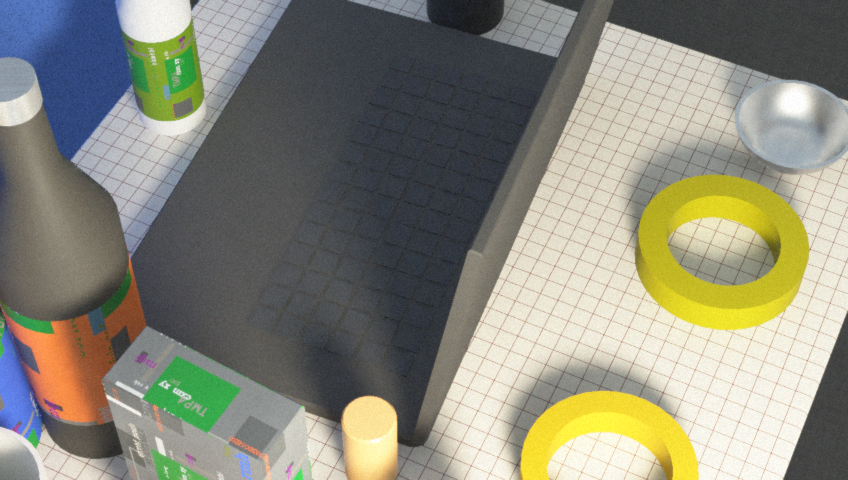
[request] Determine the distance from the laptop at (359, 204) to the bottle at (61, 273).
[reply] 297 mm
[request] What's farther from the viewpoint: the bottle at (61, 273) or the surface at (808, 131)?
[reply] the surface at (808, 131)
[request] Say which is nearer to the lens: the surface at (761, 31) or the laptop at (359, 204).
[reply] the laptop at (359, 204)
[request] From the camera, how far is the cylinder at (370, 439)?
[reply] 920 mm
